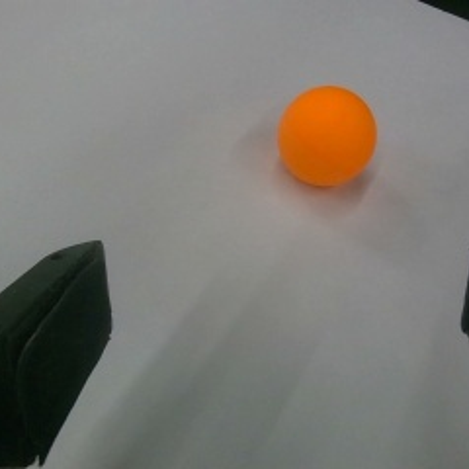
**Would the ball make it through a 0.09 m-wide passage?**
Yep

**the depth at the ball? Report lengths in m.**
~0.160 m

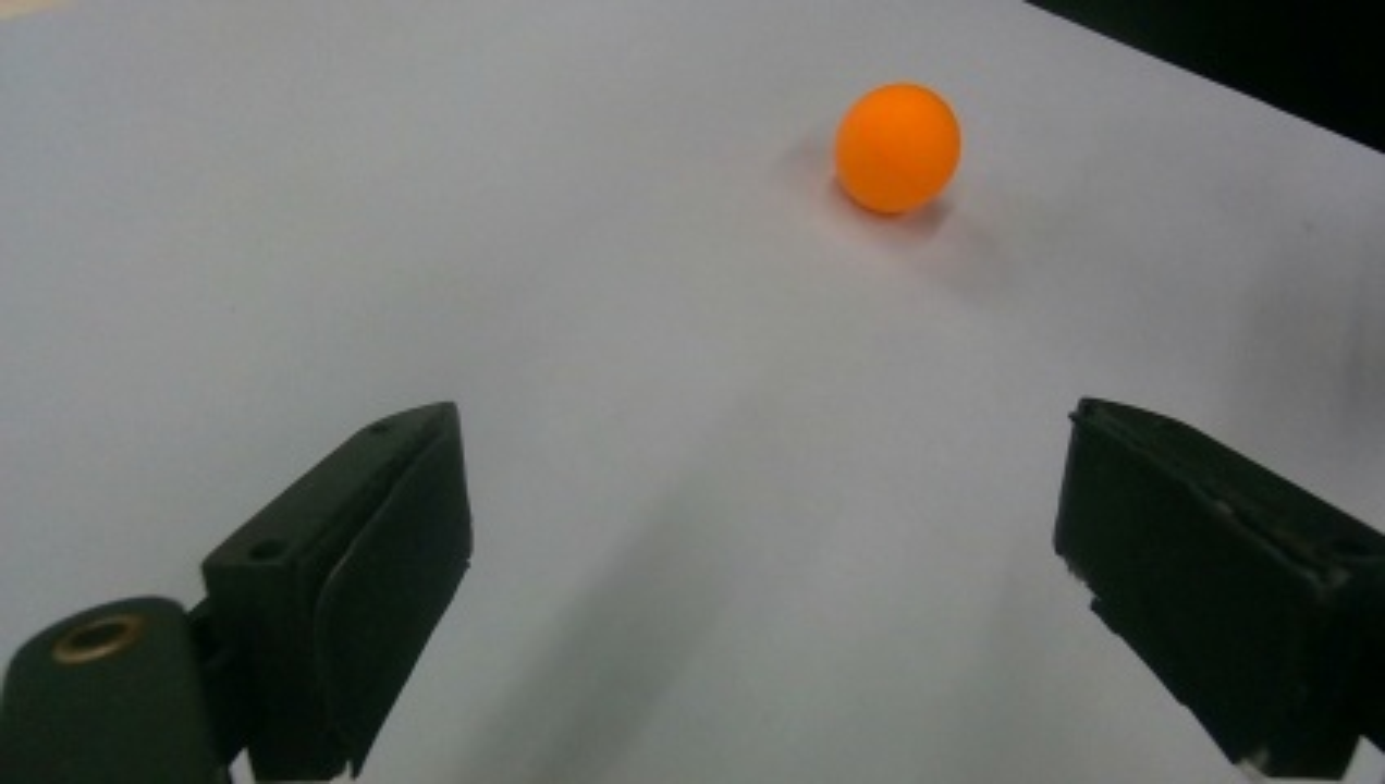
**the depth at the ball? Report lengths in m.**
~0.217 m

